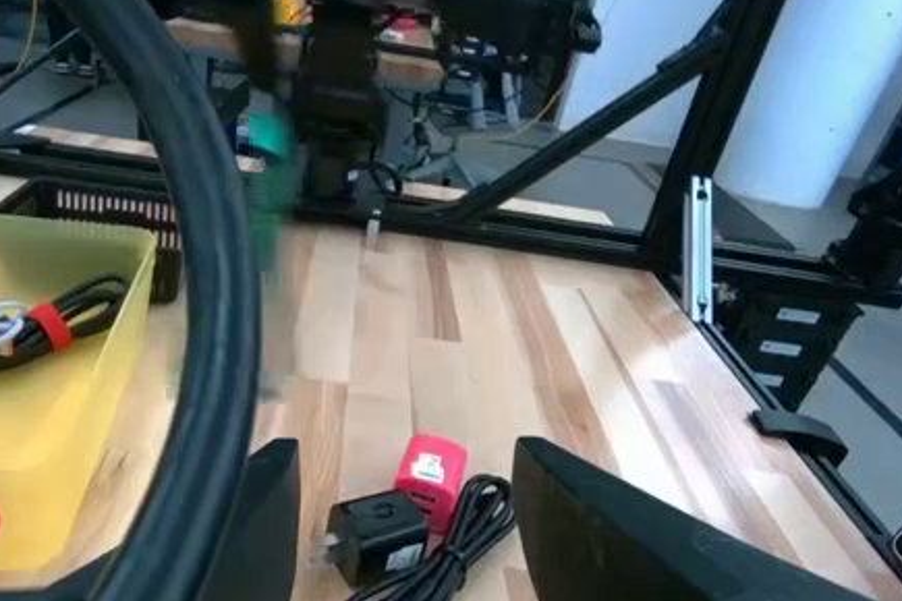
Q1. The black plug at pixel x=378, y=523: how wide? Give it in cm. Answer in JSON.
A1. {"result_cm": 5}

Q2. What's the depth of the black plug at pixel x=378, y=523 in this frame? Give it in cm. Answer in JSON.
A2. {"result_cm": 31}

